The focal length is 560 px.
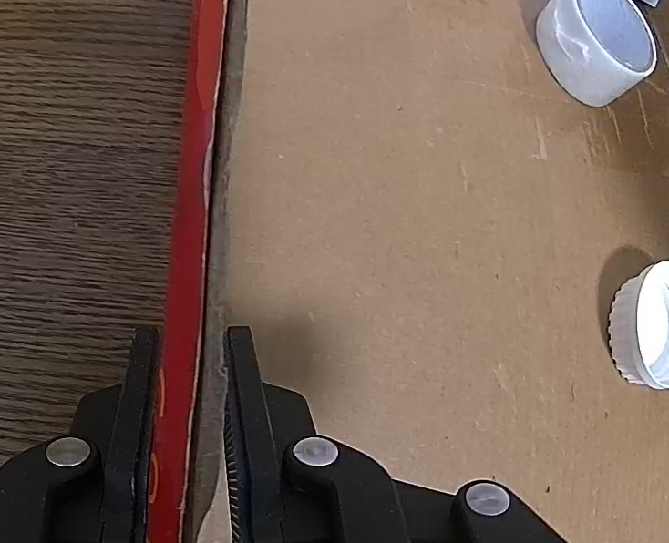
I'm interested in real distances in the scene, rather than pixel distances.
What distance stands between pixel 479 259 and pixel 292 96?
71mm

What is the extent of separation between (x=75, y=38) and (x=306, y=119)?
0.069 meters

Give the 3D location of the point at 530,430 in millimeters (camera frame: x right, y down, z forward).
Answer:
(60, 47, 158)

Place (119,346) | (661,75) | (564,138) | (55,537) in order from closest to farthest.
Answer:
(55,537)
(119,346)
(564,138)
(661,75)

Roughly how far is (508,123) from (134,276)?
4.92 inches

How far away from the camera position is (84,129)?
0.131 meters

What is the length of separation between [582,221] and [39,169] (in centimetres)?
16.7

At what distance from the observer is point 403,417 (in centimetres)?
14.5

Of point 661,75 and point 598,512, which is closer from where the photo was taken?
point 598,512

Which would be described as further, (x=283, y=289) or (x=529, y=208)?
(x=529, y=208)

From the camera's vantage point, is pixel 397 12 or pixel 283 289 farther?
pixel 397 12

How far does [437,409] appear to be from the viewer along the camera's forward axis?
0.149m

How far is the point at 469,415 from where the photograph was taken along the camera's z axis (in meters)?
0.152

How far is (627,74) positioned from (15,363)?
206mm

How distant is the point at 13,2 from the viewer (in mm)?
130

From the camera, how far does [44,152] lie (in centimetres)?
12.7

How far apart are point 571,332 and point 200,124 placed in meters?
0.140

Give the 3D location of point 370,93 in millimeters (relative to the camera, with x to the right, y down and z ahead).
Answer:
(12, -51, 160)

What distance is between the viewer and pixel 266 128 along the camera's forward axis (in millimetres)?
147

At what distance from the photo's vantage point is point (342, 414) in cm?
14.0

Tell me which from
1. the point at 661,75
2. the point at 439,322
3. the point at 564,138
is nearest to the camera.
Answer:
the point at 439,322

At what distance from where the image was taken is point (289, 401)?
0.096 metres

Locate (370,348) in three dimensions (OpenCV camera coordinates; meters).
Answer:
(0.010, 0.020, 0.145)
